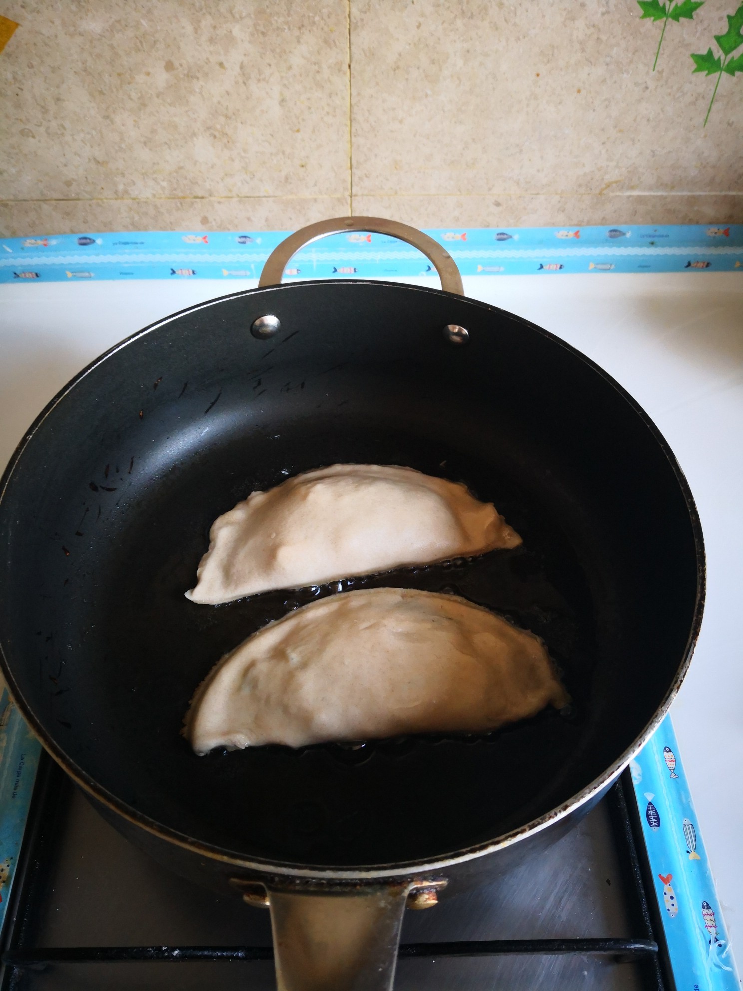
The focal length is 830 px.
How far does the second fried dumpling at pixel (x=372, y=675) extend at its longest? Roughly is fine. Probably 161 millimetres.
